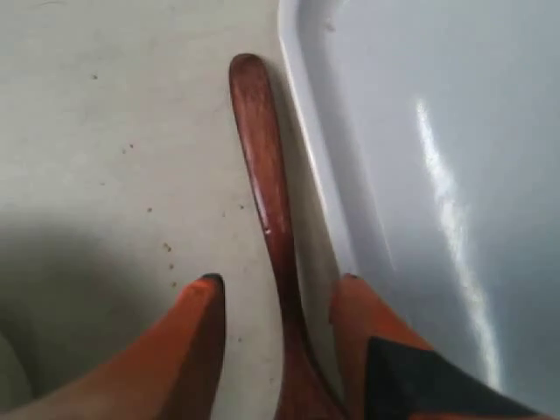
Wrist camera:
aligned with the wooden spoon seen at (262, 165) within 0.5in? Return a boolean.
False
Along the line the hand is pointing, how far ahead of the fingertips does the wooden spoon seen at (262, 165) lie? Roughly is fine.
4cm.
